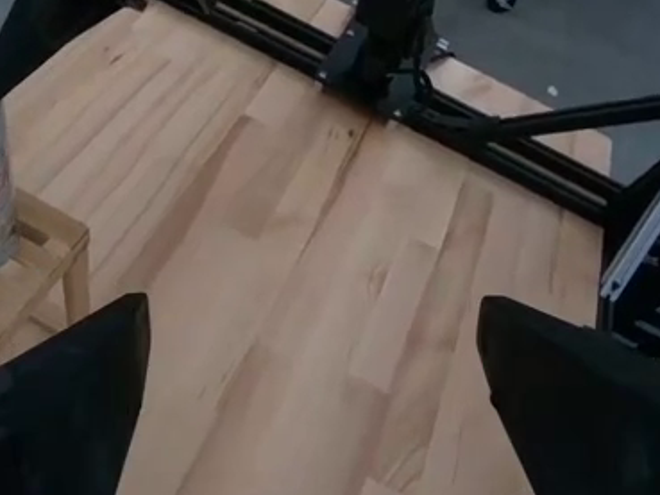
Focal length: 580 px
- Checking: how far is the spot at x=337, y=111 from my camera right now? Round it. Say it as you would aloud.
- Seventy-five centimetres.
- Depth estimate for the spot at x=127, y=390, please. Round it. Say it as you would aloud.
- Nine centimetres.
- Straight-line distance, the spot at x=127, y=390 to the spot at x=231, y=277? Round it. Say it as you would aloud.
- Forty-eight centimetres.
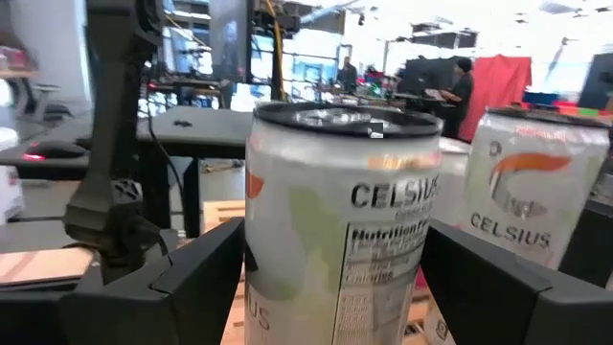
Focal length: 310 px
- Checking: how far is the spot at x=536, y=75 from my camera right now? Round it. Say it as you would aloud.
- Four hundred fifty-three centimetres.
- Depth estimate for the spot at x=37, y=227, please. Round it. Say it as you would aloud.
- Two hundred eight centimetres.
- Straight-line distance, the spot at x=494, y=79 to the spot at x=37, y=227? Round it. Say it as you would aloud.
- Five hundred fifty-three centimetres.
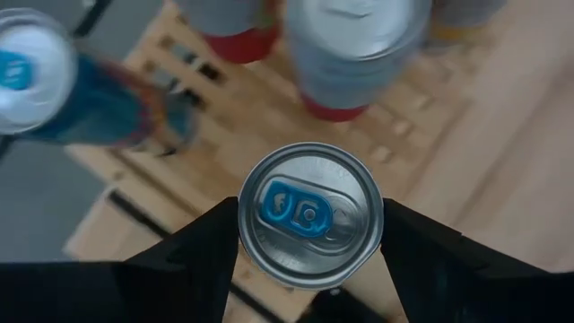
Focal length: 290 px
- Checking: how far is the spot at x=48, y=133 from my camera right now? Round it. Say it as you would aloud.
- Thirteen centimetres.
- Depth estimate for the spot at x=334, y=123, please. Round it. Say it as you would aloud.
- Twenty-four centimetres.
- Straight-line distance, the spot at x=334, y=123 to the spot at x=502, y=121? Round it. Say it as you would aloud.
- Twenty-nine centimetres.
